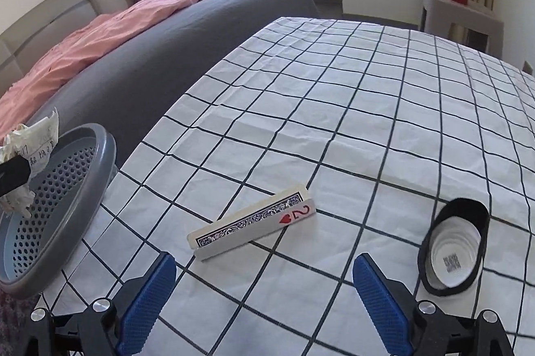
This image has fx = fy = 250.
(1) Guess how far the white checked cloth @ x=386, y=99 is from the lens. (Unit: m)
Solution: I'd estimate 0.222m.
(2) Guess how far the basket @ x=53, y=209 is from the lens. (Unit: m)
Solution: I'd estimate 0.331m.
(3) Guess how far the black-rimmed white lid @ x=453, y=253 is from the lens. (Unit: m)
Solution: I'd estimate 0.125m.
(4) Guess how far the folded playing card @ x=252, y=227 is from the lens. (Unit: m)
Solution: I'd estimate 0.158m.
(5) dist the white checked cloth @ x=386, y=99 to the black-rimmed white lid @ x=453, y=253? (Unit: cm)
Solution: Looks like 16.5cm.
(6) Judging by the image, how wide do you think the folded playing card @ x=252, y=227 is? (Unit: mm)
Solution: I'd put it at 22mm.
